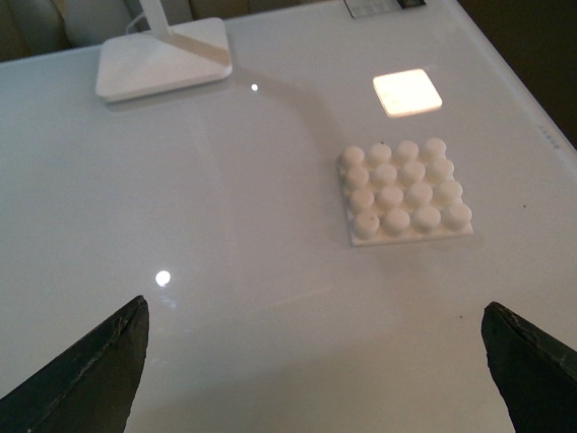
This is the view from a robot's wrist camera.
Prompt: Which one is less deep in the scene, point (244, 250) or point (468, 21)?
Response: Point (244, 250).

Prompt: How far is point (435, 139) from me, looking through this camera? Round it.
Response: Approx. 49 centimetres.

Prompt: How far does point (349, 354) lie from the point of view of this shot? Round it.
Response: Approx. 38 centimetres.

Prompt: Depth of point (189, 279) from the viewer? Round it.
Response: Approx. 45 centimetres.

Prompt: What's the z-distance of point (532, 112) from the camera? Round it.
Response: Approx. 55 centimetres.

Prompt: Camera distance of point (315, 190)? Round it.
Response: Approx. 50 centimetres.

